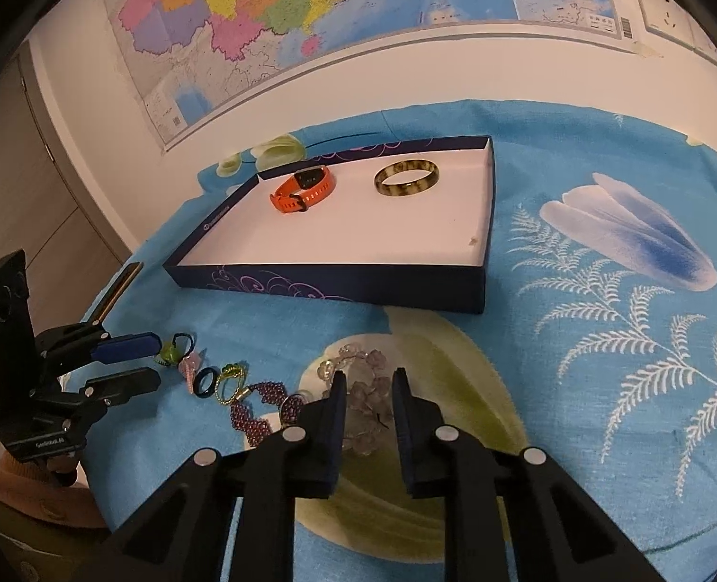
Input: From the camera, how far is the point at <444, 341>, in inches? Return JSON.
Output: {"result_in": 5.2}
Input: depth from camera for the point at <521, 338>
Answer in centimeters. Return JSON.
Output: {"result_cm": 11.9}
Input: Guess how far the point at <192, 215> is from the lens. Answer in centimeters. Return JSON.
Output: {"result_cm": 44.8}
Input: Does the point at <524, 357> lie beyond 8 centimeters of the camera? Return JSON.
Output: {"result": true}
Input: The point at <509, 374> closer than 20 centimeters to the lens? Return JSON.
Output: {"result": true}
